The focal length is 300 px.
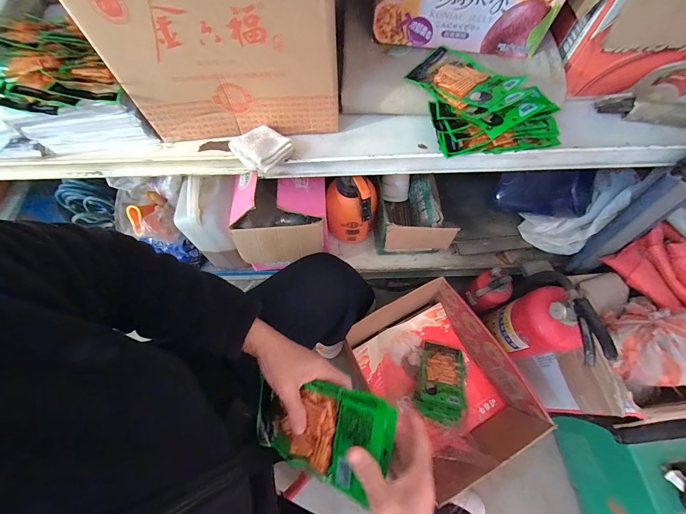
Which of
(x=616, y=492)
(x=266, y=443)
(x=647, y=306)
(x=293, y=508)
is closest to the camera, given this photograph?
(x=266, y=443)

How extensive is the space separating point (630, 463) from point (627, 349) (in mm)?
294

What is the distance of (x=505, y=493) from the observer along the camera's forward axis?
0.767 m

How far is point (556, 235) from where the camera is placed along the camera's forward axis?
0.734 metres

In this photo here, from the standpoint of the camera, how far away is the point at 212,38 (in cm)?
41.4

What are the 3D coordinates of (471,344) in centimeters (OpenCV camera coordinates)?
(34.4, 23.5, 81.2)

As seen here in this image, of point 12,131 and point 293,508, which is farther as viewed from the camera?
point 12,131

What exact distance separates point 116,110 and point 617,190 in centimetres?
99.7

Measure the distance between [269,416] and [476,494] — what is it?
2.344 feet

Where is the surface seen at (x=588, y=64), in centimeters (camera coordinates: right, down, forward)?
(43.8, -34.3, 55.1)

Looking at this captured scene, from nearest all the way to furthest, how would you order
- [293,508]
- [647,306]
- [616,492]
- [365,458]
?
[365,458] < [293,508] < [647,306] < [616,492]

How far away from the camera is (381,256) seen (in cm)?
86.0

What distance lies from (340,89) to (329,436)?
546 mm

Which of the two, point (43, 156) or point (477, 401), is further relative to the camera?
point (477, 401)

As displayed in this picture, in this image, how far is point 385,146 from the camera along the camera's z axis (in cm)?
57.7

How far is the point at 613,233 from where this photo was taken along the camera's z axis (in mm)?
671

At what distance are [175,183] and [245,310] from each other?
0.472 metres

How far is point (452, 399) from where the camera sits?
72.0 cm

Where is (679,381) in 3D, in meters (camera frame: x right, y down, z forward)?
(0.583, 0.216, 0.527)

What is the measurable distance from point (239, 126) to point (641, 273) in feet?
2.834

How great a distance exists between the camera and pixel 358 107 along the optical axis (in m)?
0.572

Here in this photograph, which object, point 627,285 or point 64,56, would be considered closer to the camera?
point 64,56

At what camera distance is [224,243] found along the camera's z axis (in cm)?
73.1
